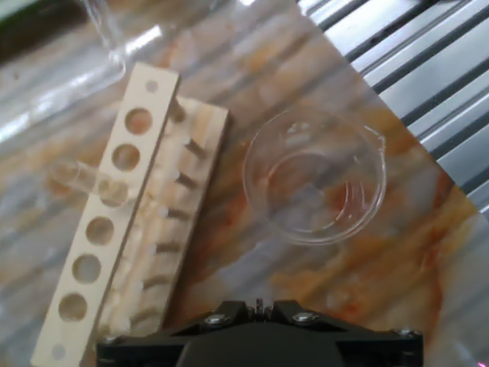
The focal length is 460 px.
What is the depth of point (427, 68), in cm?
43.1
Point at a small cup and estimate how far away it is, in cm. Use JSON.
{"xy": [314, 166], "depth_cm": 42.2}
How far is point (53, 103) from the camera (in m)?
0.444
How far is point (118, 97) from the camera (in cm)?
44.2
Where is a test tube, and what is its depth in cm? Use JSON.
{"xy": [113, 189], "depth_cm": 34.2}
